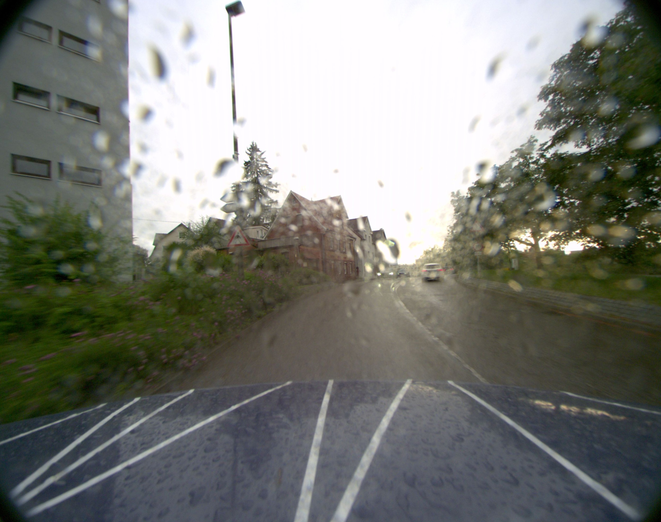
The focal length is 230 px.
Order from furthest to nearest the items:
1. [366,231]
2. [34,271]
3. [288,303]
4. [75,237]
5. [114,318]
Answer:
1. [366,231]
2. [288,303]
3. [75,237]
4. [34,271]
5. [114,318]

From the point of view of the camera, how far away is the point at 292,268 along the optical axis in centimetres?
2095

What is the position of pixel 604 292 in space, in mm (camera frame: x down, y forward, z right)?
(908, 7154, 8394)

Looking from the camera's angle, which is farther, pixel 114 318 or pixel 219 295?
pixel 219 295

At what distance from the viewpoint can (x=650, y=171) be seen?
8802 mm

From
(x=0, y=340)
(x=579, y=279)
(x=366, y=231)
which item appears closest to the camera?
(x=0, y=340)

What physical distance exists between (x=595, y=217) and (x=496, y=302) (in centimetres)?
466

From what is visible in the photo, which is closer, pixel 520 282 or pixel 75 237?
pixel 75 237

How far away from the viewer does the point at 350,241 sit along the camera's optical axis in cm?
3220

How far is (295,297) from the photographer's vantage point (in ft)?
34.8

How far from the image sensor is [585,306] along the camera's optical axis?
6.19 meters

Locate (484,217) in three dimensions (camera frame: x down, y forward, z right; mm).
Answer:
(-3385, 17039, 11179)

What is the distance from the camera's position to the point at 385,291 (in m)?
13.9

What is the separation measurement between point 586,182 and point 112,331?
16479 mm

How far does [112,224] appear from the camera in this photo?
32.6 ft

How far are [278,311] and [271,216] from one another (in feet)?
123

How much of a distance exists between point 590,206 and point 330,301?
39.0ft

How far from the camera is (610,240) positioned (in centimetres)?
893

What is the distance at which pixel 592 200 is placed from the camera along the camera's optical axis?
10688mm

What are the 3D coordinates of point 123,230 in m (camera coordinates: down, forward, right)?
(-1.45, 10.13, -9.11)

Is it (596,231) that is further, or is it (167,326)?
(596,231)

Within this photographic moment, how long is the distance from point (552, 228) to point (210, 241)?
27780 millimetres

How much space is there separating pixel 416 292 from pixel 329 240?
14.9 meters
